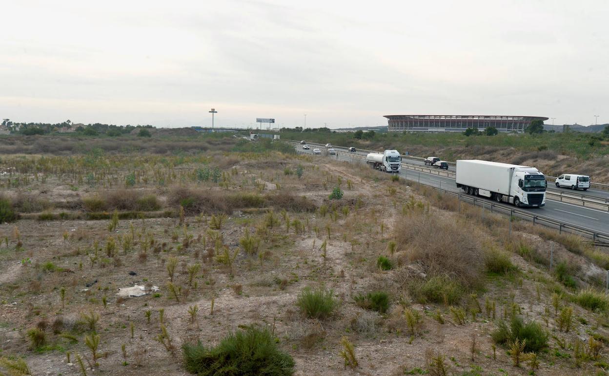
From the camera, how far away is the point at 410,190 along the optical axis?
3609 centimetres

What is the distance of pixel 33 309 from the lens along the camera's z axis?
38.2 ft

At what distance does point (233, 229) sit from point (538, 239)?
1475cm

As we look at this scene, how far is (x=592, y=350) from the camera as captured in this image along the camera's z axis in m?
9.77

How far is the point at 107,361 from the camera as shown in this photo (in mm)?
9117

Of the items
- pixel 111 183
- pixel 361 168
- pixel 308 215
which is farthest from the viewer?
pixel 361 168

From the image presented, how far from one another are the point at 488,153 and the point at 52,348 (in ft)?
232

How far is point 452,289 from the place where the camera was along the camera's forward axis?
13.6 m

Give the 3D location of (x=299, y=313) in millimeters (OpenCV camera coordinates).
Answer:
(-122, 3308, 11578)

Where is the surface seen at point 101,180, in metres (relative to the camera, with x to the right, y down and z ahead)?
(-16.38, -0.61, 35.44)

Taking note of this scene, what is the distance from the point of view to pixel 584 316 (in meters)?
12.9

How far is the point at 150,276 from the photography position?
48.4 feet

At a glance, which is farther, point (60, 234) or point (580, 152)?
point (580, 152)

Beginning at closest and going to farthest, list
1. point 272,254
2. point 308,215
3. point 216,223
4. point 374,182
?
point 272,254 → point 216,223 → point 308,215 → point 374,182

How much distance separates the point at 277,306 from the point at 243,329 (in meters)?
1.95

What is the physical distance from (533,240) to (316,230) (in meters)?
10.2

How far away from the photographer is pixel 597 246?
20.8 meters

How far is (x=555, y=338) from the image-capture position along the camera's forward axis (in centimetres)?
1037

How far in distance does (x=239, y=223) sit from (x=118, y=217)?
275 inches

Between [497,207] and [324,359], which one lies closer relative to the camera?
[324,359]

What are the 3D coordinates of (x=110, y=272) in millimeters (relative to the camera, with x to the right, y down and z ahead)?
(-6580, 2865, 14883)

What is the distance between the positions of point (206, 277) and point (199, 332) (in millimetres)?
4237
